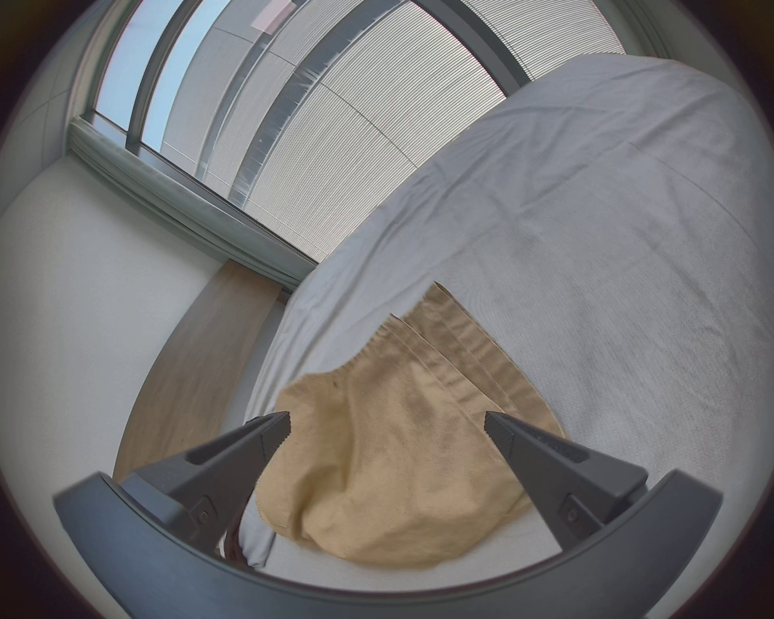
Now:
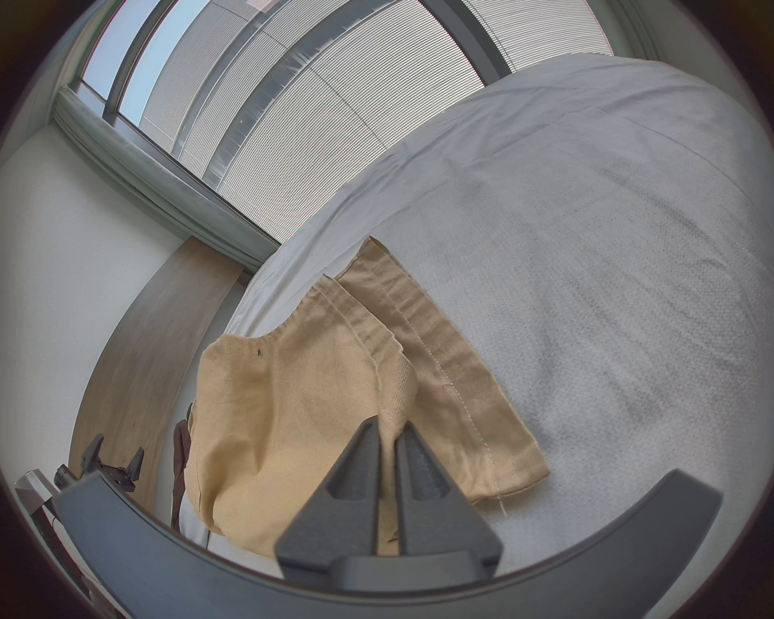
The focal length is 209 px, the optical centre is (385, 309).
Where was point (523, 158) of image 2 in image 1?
[568, 208]
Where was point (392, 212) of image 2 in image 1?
[446, 251]
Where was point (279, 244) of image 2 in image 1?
[317, 263]
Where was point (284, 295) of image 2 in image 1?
[339, 323]
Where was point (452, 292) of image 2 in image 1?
[519, 344]
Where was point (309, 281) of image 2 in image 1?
[371, 315]
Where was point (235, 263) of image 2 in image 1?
[273, 282]
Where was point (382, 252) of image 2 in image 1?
[447, 297]
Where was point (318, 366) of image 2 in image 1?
[407, 402]
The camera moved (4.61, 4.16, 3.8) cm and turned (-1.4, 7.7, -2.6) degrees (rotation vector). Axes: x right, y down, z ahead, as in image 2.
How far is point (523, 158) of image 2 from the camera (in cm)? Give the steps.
Match in image 1: (568, 208)
Lens distortion: too large to triangulate
Estimated depth ≈ 15.4 cm
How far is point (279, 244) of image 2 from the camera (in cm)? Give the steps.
Match in image 1: (317, 263)
Lens distortion: too large to triangulate
Estimated depth ≈ 109.2 cm
